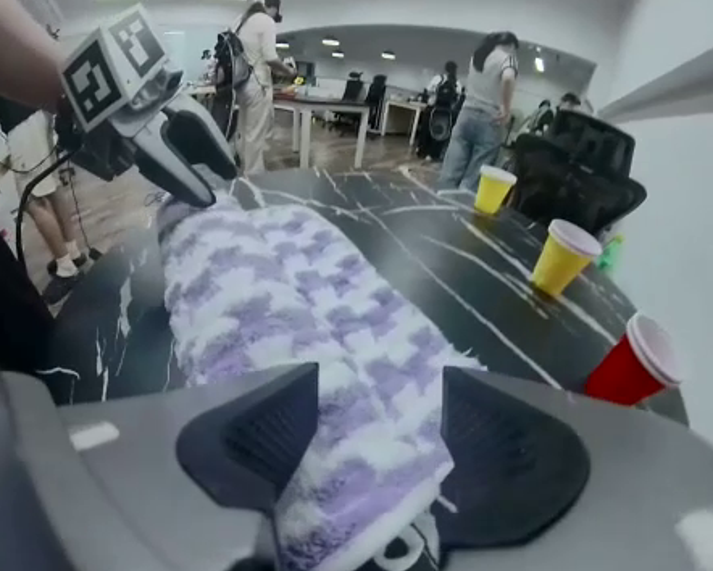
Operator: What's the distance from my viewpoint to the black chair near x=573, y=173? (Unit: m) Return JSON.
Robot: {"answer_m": 0.544}
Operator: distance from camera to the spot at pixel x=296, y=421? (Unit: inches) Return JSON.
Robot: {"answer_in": 4.0}
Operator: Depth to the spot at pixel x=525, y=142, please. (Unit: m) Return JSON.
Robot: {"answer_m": 0.663}
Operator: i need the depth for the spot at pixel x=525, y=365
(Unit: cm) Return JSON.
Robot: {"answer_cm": 20.0}
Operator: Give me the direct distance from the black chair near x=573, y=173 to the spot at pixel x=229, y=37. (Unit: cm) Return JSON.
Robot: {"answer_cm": 214.5}
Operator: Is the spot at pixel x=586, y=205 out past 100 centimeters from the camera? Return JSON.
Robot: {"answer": false}
